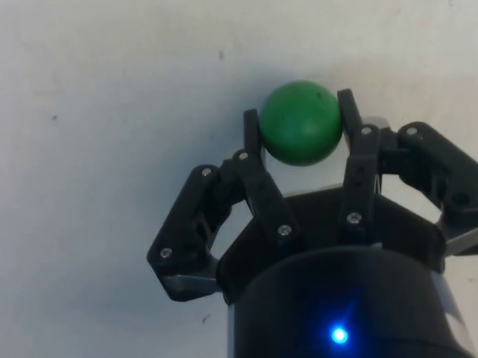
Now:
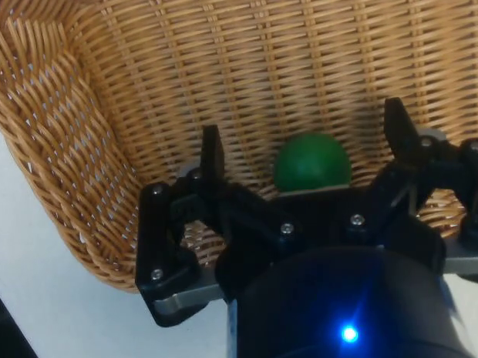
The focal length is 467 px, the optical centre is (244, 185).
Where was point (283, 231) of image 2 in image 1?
moved
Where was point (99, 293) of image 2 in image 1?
out of view
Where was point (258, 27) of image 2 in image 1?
out of view
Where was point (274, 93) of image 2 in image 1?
out of view
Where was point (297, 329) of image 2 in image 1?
on the gripper
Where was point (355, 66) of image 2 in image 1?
out of view
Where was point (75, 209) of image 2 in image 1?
out of view
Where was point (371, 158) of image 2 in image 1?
out of view
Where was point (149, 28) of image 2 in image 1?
out of view
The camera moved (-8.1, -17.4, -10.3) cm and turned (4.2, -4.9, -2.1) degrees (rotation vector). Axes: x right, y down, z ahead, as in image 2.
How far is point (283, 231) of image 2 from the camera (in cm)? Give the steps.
Match in image 1: it moved, so can't triangulate
Estimated depth ~ 13.7 cm
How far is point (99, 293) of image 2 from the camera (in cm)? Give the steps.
Match in image 1: out of view, so can't triangulate
Estimated depth ~ 38.8 cm
